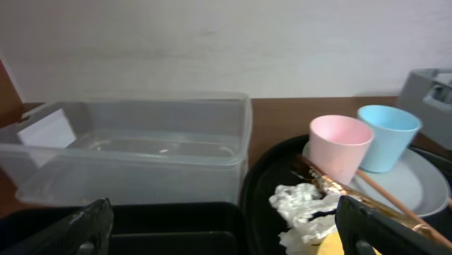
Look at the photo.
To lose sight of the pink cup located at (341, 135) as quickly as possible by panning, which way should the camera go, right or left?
left
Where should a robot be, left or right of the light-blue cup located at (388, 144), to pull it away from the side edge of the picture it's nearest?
left
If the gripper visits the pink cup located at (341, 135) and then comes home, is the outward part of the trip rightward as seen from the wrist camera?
yes
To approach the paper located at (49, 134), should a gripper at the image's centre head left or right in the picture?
left
